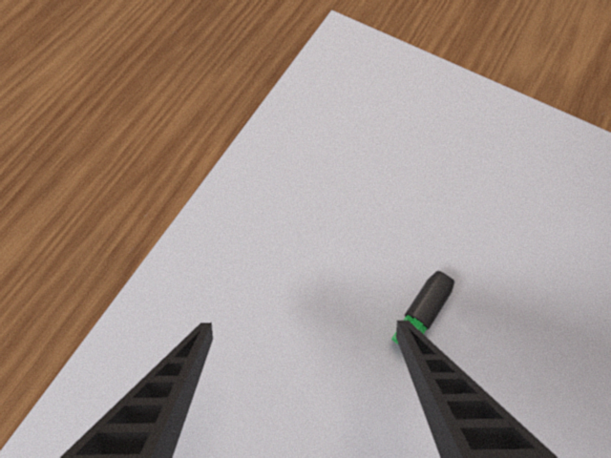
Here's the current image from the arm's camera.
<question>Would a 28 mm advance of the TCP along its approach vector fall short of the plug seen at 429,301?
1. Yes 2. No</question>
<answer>1</answer>
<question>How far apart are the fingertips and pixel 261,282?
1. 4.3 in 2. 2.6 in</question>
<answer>2</answer>
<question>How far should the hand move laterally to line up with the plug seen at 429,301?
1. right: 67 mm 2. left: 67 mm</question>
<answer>1</answer>
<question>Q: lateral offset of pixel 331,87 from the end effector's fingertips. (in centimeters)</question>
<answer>right: 2.0 cm</answer>
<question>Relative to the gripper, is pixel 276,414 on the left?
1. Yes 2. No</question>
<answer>1</answer>
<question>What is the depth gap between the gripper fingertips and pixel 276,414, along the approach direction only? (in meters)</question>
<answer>0.019 m</answer>
